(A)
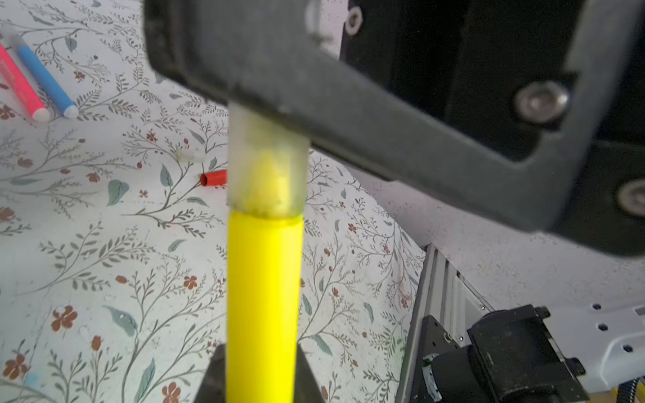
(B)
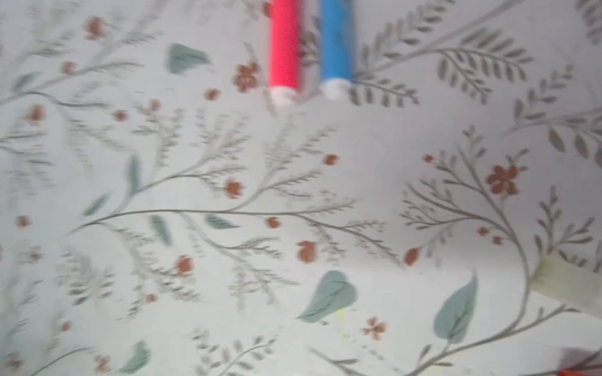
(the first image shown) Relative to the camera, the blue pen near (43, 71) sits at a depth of 27.0 centimetres.
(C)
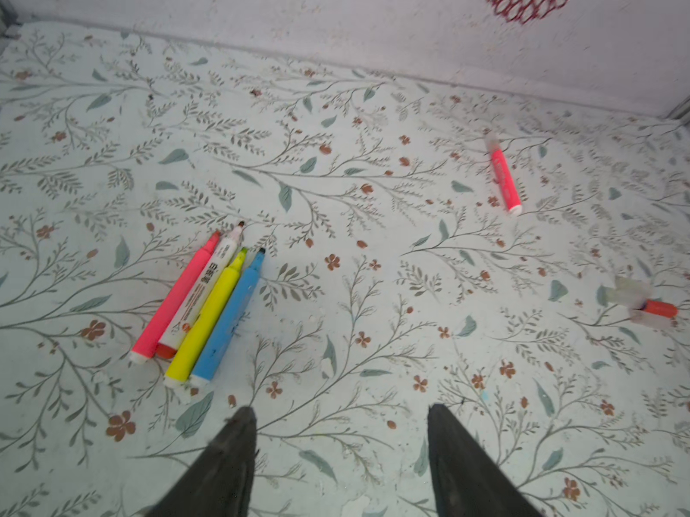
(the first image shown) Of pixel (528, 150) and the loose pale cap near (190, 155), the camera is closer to pixel (528, 150).
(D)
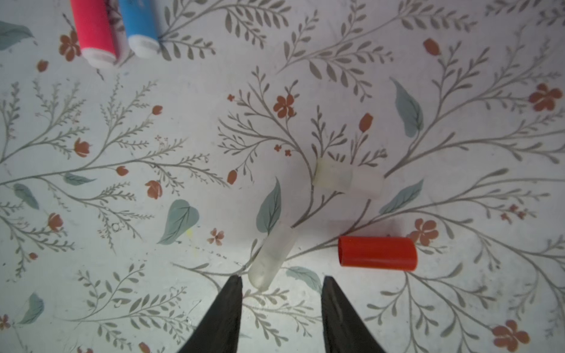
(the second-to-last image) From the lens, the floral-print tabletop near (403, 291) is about 30.1 centimetres away.
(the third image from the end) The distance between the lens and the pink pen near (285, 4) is 19.8 centimetres.
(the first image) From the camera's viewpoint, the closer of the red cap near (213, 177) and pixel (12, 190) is pixel (12, 190).
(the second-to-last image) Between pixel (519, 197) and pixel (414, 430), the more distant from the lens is pixel (519, 197).
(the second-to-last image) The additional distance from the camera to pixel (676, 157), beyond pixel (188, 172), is 19.0 centimetres.
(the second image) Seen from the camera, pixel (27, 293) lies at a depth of 24.7 centimetres.
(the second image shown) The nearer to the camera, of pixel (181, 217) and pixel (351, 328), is pixel (351, 328).
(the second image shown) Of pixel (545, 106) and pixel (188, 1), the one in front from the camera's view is pixel (545, 106).
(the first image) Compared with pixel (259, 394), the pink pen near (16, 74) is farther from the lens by 18.1 centimetres.
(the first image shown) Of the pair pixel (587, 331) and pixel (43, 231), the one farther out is pixel (587, 331).
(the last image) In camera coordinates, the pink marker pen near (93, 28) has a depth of 11.2 centimetres.
